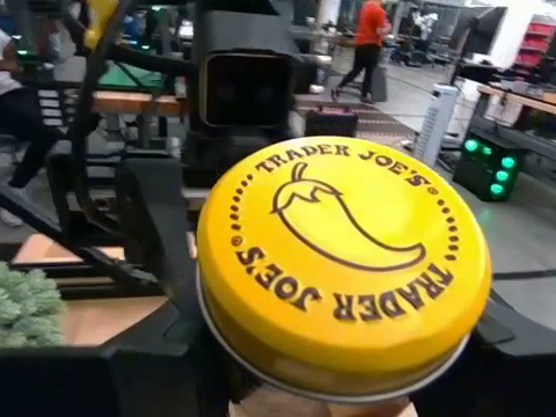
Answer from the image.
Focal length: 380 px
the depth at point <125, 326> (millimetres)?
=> 552 mm or so.
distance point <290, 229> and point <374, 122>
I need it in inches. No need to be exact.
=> Roughly 200 in.
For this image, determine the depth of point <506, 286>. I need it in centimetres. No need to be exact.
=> 239 cm or so.
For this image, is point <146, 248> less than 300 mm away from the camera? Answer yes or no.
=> yes
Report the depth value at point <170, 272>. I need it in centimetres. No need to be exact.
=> Roughly 14 cm from the viewpoint.
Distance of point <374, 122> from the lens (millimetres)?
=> 4853 mm.
